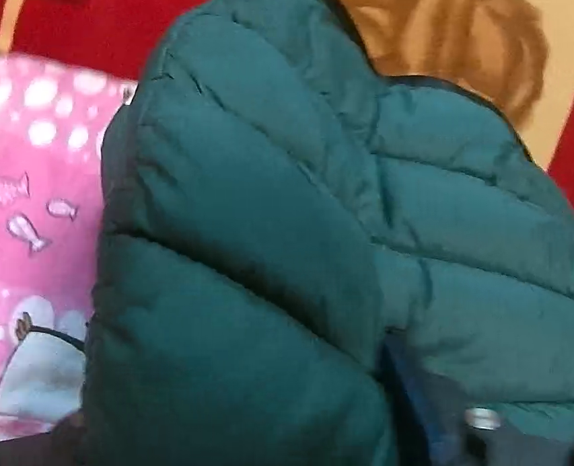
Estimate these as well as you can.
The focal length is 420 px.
The depth at the green puffer jacket at pixel column 288, row 238 is 96 mm.
Along the camera's viewing axis, point column 126, row 317 is 75 mm out.
The depth of point column 500, row 244 is 138 mm.
Looking through the camera, point column 62, row 93 is about 179 mm away.
